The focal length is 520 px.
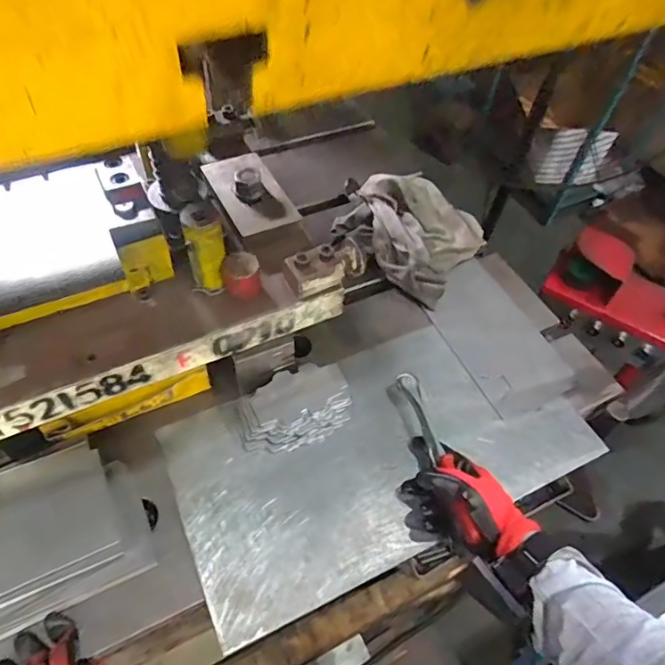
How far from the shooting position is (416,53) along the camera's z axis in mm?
272

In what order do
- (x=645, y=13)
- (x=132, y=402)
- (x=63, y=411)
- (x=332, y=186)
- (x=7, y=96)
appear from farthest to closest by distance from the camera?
(x=332, y=186) > (x=132, y=402) > (x=63, y=411) > (x=645, y=13) > (x=7, y=96)

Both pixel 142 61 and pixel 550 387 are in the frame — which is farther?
pixel 550 387

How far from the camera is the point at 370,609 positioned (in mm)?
1223

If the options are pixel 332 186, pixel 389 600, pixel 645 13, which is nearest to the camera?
pixel 645 13

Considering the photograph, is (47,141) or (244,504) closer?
(47,141)

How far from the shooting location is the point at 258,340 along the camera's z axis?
620 mm

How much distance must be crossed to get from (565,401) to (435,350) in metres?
0.182

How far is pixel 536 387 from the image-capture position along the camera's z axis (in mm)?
713

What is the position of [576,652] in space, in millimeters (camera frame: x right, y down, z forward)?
(199, 261, 427)

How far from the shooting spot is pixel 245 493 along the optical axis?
0.602m

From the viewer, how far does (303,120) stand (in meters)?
0.967

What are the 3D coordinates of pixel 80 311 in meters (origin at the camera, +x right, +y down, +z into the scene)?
(-0.279, -0.023, 0.580)

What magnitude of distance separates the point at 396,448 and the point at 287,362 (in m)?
0.173

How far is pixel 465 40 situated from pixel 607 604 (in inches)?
17.20

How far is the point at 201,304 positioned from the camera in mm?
595

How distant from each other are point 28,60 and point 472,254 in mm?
739

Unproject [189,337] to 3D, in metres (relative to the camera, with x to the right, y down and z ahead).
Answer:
(-0.158, 0.005, 0.577)

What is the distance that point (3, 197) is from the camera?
1.826ft

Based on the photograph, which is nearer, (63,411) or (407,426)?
(63,411)

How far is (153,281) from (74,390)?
14.6cm

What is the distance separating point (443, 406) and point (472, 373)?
7.2 centimetres

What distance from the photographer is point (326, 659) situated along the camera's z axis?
1.209 meters
